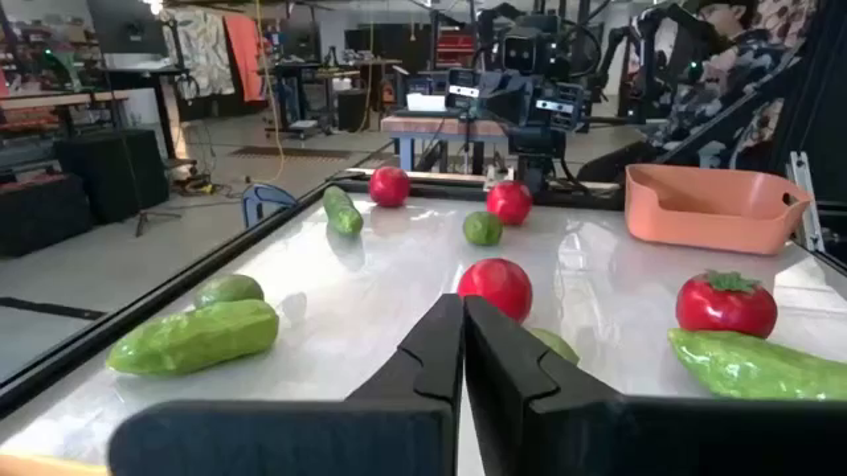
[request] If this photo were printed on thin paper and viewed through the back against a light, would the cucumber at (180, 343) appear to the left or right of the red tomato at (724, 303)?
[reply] right
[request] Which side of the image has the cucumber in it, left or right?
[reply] left
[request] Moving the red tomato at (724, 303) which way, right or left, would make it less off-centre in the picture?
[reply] left
